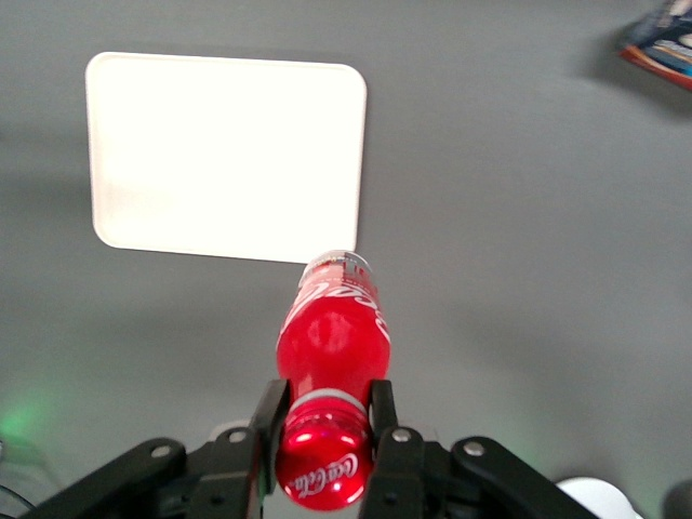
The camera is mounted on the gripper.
1. So how far away from us is the tray located at <221, 156> in this picture?
0.575 metres
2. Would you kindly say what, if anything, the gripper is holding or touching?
The gripper has a red Coca-Cola bottle between its black fingers.
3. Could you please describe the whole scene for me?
A black two-fingered gripper is at the bottom of the view with a red Coca-Cola bottle between its fingers, above a plain grey surface. A bright white rectangle with rounded corners lies just beyond the bottle. Part of a dark blue and red packaged item shows in the top right corner, and a white rounded object is partly visible at the bottom right.
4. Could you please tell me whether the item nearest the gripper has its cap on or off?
The cap is on.
5. Measure the bottle located at <333, 330> to the tray located at <221, 156>, straight line.
0.471 metres
6. The bottle located at <333, 330>: less than 0.4 metres from camera? Return a boolean.
true
7. Give me the depth of the point at <513, 150>.
0.557 metres
